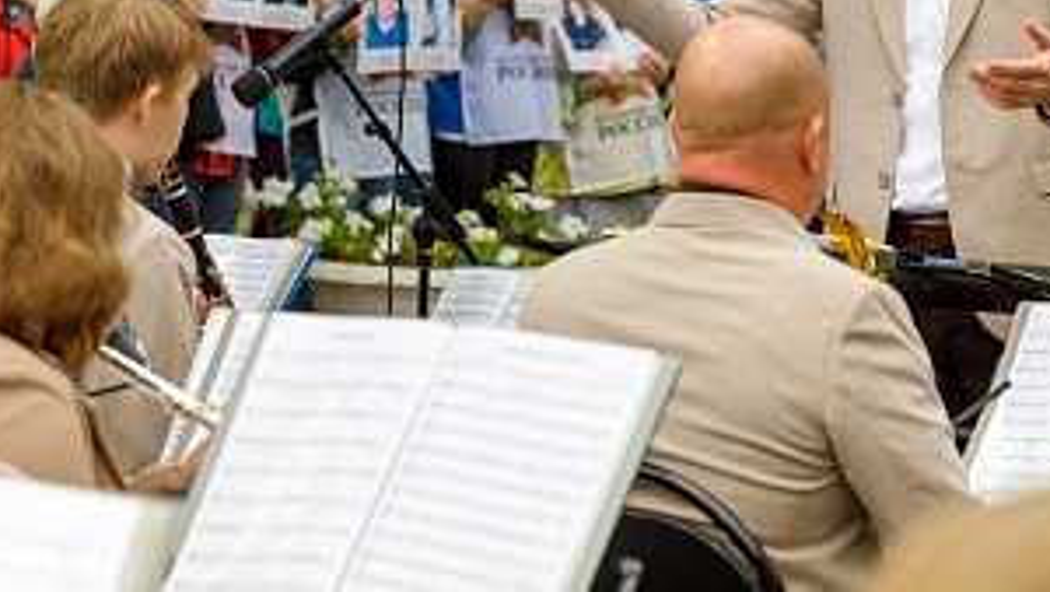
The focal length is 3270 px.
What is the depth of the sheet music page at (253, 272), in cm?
628.1
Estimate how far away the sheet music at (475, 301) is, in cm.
567.6
